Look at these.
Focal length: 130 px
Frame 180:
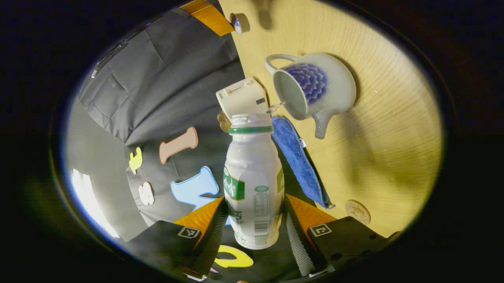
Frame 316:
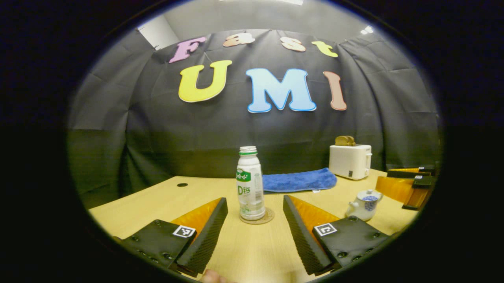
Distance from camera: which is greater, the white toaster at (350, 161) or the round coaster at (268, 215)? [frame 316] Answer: the white toaster
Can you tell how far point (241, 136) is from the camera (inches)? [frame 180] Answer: 3.8 in
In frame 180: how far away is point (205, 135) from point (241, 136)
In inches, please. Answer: 23.0 in
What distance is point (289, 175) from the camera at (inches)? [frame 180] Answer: 20.1 in
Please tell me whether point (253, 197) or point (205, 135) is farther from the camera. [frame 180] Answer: point (205, 135)
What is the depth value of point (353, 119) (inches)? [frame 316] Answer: 23.1 in
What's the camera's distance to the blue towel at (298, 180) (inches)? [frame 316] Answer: 18.0 in
